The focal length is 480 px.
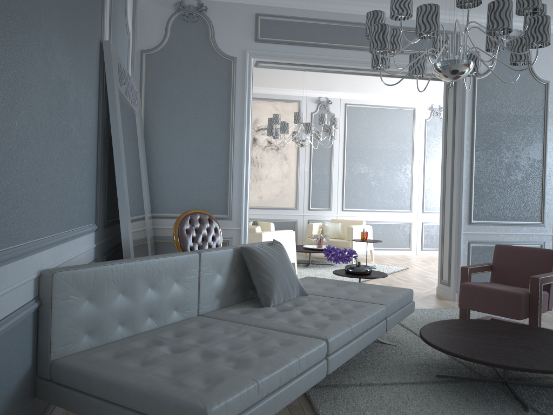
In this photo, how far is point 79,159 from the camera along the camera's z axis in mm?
2231

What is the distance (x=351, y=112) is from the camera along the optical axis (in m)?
8.21

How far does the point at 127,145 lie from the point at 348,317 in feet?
5.82

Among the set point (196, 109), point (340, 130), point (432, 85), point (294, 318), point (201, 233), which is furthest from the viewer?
point (340, 130)

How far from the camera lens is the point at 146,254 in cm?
360

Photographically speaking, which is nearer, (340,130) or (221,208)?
(221,208)

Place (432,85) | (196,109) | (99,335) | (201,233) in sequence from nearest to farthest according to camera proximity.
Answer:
(99,335) < (201,233) < (196,109) < (432,85)

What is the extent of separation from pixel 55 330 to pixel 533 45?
8.60ft

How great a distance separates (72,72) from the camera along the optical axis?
207 cm

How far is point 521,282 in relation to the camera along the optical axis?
3.64 m

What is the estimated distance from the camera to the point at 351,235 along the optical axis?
703 cm

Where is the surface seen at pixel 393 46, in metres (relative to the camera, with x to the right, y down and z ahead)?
(0.75, -0.98, 3.07)

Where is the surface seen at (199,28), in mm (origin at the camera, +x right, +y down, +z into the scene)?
(-673, -1492, 4187)

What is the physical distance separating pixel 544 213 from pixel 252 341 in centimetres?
395

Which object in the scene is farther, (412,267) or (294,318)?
(412,267)

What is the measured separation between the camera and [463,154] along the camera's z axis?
182 inches

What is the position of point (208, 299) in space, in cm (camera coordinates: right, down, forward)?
(-34, 51, 242)

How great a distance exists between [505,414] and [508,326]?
2.49 ft

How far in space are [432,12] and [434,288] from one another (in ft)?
11.8

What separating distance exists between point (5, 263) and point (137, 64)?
3.06 m

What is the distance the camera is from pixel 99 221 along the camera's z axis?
2.67 m

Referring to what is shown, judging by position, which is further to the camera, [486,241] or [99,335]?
[486,241]

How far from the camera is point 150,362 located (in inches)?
65.5
